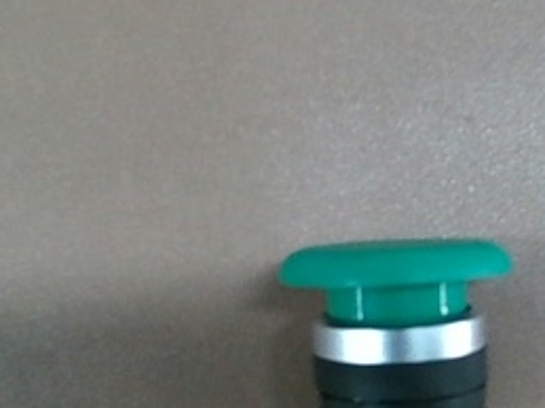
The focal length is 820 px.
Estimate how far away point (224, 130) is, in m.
0.151
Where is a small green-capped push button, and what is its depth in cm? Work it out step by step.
Position in the image: (389, 284)
Endpoints: (284, 283), (467, 283)
Apparent size = 467 - 284 = 183 px
Physical size ~ 3.0 cm
Distance = focal length * physical size / apparent size = 820 * 3.0 / 183 = 13.4 cm
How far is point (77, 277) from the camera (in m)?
0.154
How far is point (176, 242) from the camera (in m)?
0.153
